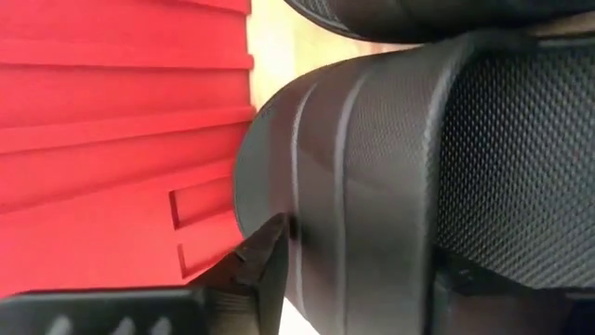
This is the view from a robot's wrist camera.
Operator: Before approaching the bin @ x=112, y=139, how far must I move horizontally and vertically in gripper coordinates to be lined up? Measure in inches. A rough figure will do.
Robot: left 4 inches and up 1 inch
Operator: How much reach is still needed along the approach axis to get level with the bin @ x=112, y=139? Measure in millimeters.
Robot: 34 millimeters
